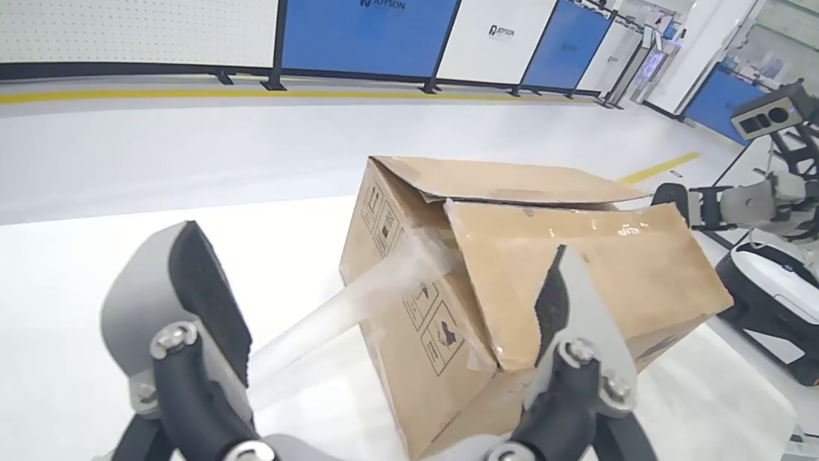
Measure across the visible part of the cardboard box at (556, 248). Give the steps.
Physical size ~ 35.1 cm
Opposite edges: (360, 324), (672, 205)
Size in pixels = sqrt((672 - 360)**2 + (324 - 205)**2) = 334 px
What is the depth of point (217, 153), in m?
1.61
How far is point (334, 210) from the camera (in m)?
0.54
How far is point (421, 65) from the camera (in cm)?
295.9
